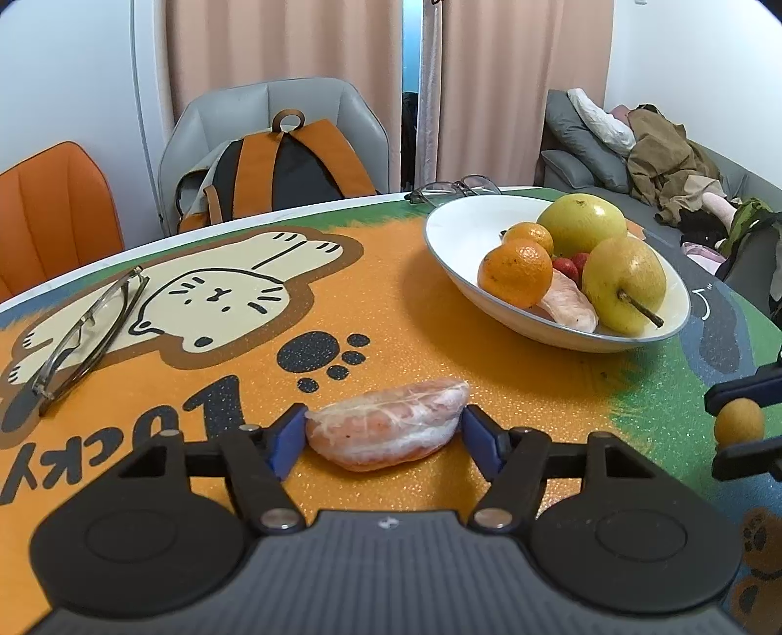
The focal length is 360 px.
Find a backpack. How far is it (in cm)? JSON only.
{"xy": [283, 168], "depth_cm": 57.2}
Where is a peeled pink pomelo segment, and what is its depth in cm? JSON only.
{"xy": [389, 425], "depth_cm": 13.8}
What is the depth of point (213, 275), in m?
0.267
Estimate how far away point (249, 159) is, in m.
0.557
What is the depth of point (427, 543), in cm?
5.1
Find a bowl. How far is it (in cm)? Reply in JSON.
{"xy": [459, 230], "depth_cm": 27.1}
